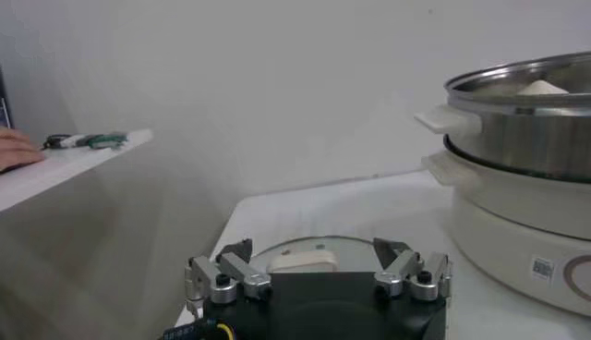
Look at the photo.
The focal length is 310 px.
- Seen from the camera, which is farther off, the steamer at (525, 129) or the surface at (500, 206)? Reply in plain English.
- The surface at (500, 206) lies farther out.
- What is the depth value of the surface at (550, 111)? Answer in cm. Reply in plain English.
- 24.5 cm from the camera.
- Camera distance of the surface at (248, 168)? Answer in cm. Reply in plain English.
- I'd say 72.6 cm.
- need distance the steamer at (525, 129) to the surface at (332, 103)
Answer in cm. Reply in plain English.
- Roughly 42.4 cm in a straight line.
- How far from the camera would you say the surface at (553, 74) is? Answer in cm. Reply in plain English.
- It's about 42.9 cm away.
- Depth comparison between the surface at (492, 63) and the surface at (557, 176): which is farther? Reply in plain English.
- The surface at (492, 63) lies farther out.
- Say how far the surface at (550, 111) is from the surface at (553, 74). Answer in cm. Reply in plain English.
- About 26.0 cm, straight-line.
